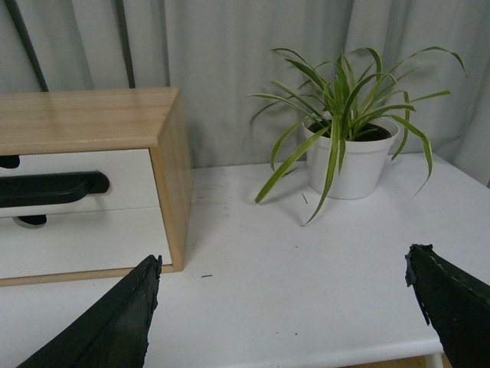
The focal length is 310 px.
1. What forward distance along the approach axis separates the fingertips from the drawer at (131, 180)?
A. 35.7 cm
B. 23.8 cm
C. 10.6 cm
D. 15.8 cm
B
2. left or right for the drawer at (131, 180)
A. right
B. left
B
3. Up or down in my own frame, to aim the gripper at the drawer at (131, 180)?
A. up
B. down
B
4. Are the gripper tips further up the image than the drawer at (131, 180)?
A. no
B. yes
A
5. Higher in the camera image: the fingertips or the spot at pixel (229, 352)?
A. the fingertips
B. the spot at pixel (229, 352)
A
